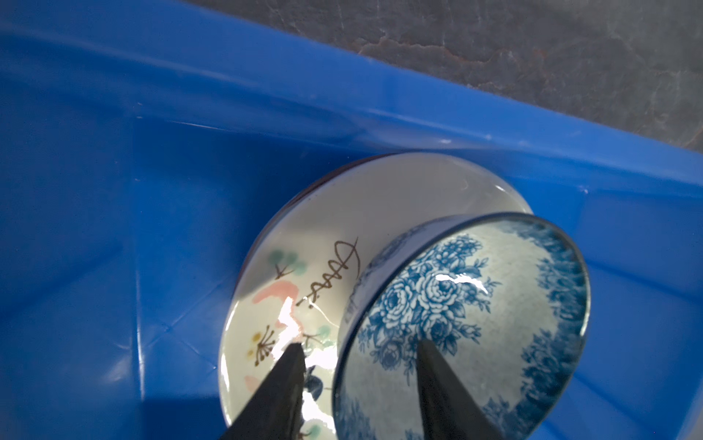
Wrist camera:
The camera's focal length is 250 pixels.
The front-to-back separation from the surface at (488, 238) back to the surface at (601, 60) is 3.2 inches.
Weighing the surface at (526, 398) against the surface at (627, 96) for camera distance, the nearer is the surface at (526, 398).
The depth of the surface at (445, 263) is 5.6 inches.
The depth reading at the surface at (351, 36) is 5.7 inches.
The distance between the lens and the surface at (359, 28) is 5.7 inches.
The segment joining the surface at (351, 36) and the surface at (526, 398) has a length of 8.1 inches.
